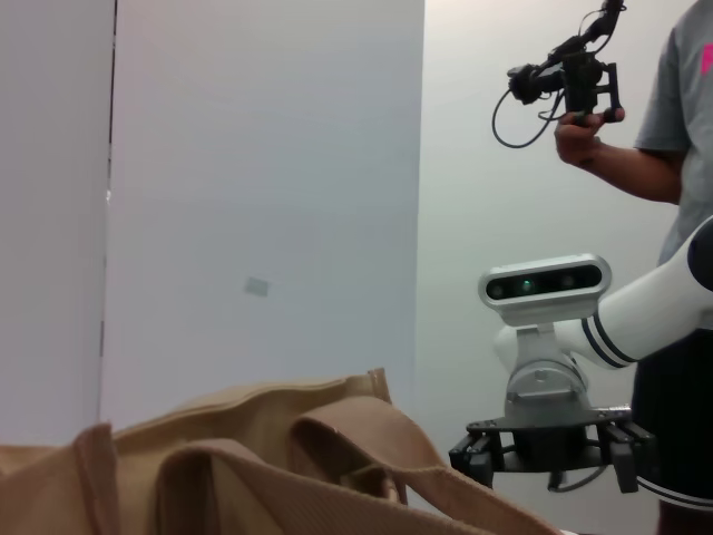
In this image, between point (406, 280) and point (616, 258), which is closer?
point (406, 280)

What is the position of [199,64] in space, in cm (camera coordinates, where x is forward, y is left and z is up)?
(89.5, 19.5, 27.1)

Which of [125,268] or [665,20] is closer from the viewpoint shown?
[125,268]

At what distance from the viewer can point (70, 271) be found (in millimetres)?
828

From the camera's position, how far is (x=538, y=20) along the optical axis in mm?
2086

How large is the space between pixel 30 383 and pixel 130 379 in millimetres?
156

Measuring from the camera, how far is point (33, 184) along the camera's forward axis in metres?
0.747

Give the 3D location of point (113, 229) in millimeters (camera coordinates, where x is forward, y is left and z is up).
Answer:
(904, 312, 55)

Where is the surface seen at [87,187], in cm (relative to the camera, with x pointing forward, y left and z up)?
(85.7, 32.8, 10.4)

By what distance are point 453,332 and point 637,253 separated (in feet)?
1.927

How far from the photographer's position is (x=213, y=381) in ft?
2.915

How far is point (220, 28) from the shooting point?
2.929 ft

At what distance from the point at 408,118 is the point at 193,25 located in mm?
309

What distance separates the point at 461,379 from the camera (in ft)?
6.936

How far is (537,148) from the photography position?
207.8cm

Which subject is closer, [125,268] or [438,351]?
[125,268]

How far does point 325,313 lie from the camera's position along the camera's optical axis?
2.874ft

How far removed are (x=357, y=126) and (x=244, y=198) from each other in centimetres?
17.4

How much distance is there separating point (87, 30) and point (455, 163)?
1438mm

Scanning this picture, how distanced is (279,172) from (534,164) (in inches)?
54.22

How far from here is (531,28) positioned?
82.24 inches
